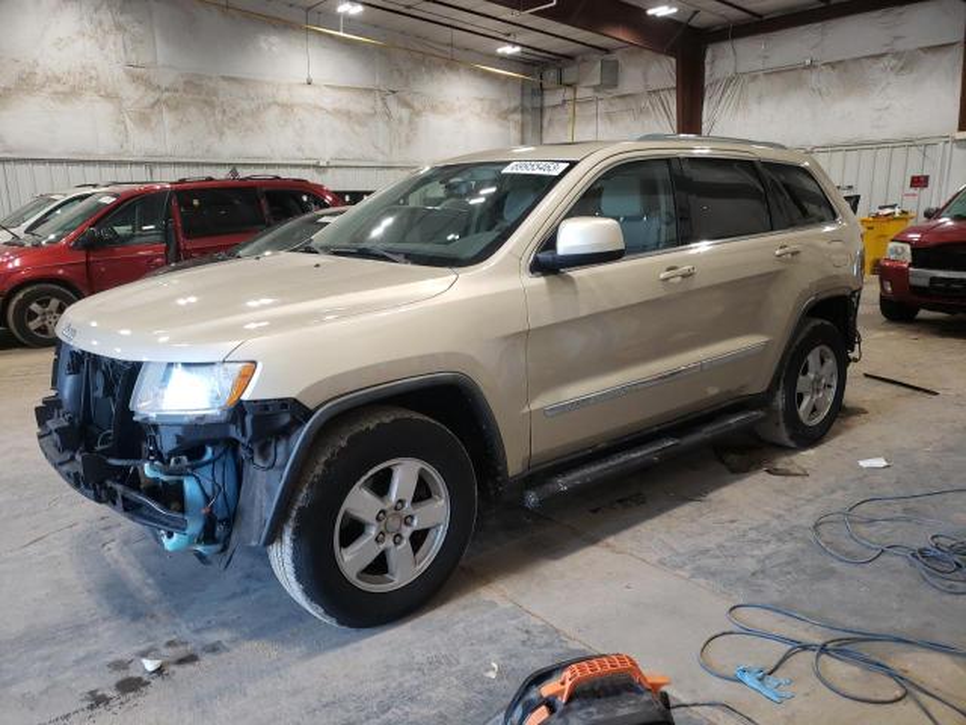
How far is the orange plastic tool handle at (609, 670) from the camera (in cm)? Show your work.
Edges: (538, 693), (668, 679)
Actual size ≈ 32.2 cm
Size in the image = √((668 - 538)² + (693 - 679)²) = 131 px
Focal length ≈ 760 px
Depth = focal length × actual size / size in the image = 760 × 32.2 / 131 = 186.8 cm
